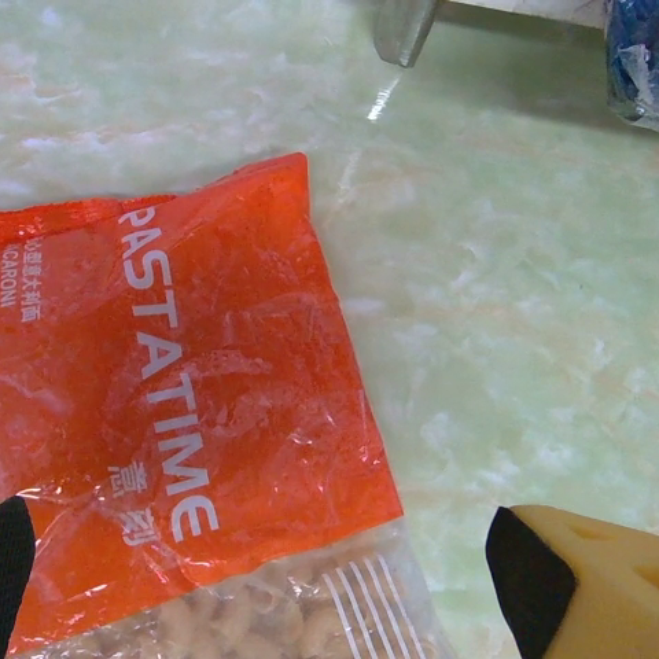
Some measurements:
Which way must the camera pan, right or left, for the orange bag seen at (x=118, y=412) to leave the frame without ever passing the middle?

Right

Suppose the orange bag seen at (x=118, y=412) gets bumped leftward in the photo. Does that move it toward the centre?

No

